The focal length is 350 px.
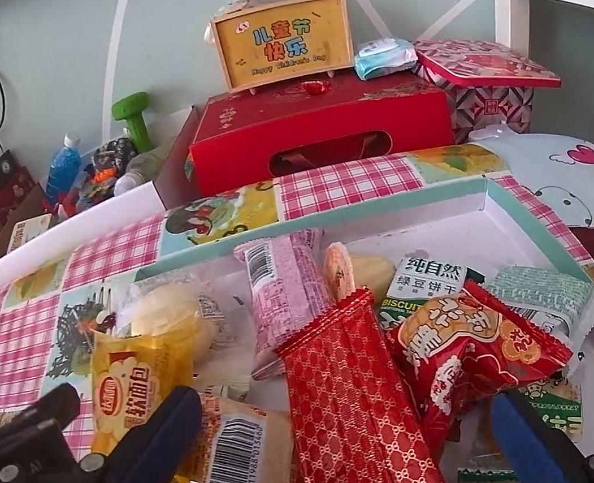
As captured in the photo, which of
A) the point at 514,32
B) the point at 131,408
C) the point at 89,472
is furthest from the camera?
the point at 514,32

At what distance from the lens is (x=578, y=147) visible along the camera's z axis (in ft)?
1.00

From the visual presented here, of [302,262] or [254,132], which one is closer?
[302,262]

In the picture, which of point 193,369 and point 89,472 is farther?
point 193,369

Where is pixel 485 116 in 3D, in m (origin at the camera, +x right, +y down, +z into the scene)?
(0.290, -0.210, 0.472)

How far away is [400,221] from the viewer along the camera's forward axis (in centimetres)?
26.0

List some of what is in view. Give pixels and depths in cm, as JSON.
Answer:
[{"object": "red pack", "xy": [365, 431], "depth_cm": 11.7}, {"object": "yellow bread bag", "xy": [142, 375], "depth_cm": 14.0}]

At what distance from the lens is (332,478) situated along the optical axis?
0.11 metres

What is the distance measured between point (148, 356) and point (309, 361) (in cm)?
7.9

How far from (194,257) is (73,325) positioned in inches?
5.99

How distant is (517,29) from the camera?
45.7 centimetres

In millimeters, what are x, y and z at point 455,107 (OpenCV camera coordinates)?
(230, -212, 463)

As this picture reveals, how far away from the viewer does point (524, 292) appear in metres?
0.15

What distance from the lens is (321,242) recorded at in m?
0.26

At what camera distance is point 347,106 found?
0.41 meters

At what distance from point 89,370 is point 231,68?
45.7 centimetres

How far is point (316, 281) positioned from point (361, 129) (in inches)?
10.93

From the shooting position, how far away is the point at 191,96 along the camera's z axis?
23.78 inches
